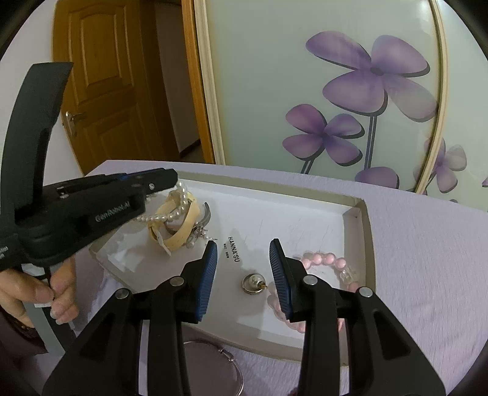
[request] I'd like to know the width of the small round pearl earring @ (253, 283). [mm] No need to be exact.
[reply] 22 mm wide.
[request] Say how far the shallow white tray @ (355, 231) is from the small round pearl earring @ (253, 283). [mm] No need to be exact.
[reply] 133 mm
